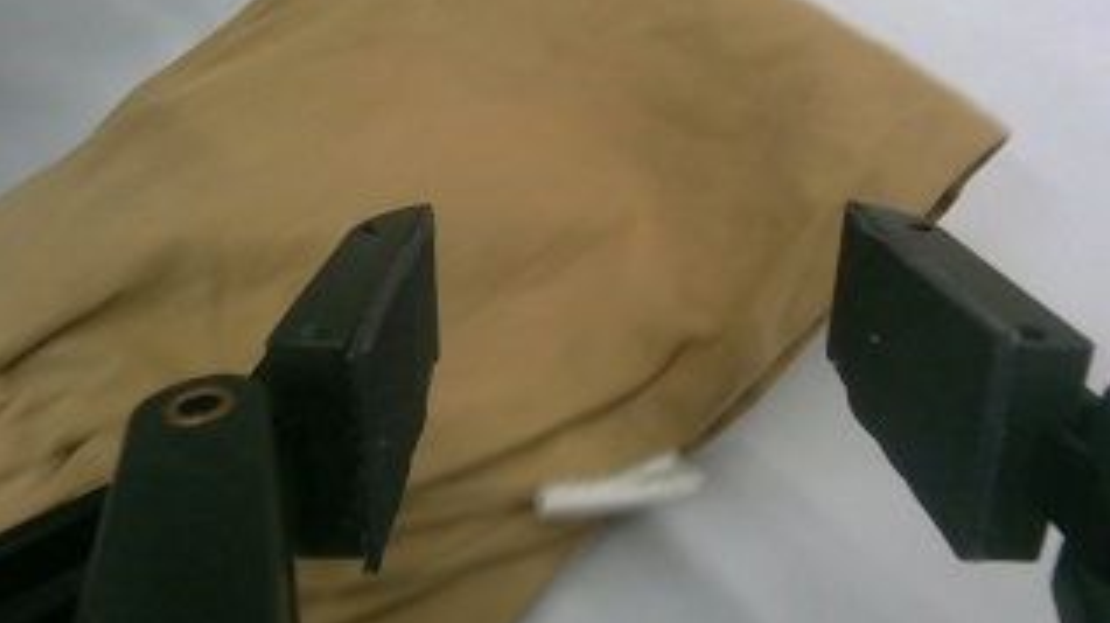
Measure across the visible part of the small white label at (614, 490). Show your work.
Real span ≈ 3.3 cm
Edges: (538, 509), (701, 469)
Apparent span = √((701 - 538)² + (509 - 469)²) = 168 px
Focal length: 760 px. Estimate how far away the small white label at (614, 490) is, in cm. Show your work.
Depth = focal length × real span / apparent span = 760 × 3.3 / 168 = 14.9 cm
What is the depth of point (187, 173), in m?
0.183
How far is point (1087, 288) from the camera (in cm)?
16.6
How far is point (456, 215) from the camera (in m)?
0.168
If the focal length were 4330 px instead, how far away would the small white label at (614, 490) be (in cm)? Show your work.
Depth = focal length × real span / apparent span = 4330 × 3.3 / 168 = 85.1 cm
